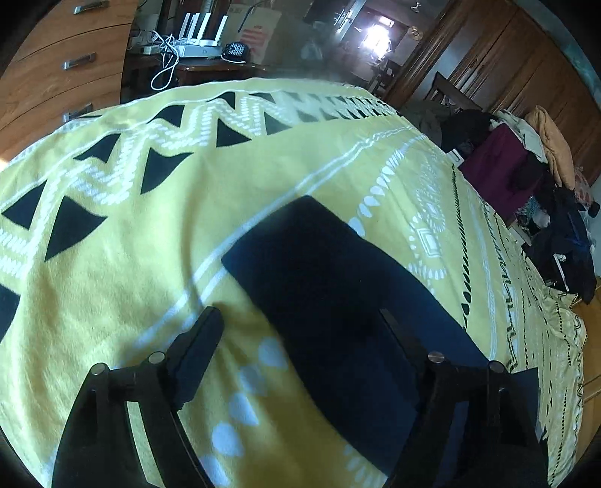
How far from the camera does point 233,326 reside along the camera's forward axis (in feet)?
0.36

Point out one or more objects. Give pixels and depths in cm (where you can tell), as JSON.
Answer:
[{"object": "sleeve cuff", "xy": [274, 233], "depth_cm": 14.8}, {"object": "outstretched sleeve", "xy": [327, 282], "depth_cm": 14.5}, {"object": "wooden dresser", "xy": [56, 71]}]

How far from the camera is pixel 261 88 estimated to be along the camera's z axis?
288mm

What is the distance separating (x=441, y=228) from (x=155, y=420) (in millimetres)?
366

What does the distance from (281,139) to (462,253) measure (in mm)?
306

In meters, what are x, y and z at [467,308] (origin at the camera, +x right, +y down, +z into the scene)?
(0.206, 0.070, 0.223)

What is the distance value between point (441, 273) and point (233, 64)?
1.11 m

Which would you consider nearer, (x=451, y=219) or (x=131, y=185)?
(x=131, y=185)

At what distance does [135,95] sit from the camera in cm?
57.3

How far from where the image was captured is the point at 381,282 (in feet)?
0.54

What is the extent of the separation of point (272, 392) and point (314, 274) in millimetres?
75

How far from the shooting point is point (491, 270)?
13.31 inches

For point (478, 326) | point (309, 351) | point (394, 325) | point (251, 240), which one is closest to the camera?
point (394, 325)

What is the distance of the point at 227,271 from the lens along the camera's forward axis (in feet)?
0.41

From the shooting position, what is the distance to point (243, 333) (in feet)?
0.36

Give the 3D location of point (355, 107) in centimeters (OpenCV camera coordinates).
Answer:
(14.0, -35.7, 48.3)

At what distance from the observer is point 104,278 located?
0.288ft

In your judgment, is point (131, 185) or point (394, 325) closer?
point (394, 325)
